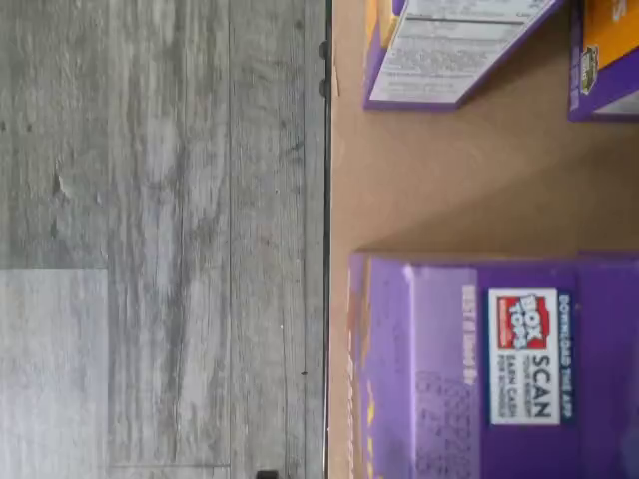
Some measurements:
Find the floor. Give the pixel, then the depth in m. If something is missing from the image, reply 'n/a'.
(161, 240), 0.379 m
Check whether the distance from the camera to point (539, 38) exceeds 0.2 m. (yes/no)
Yes.
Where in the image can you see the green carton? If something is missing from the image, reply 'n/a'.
n/a
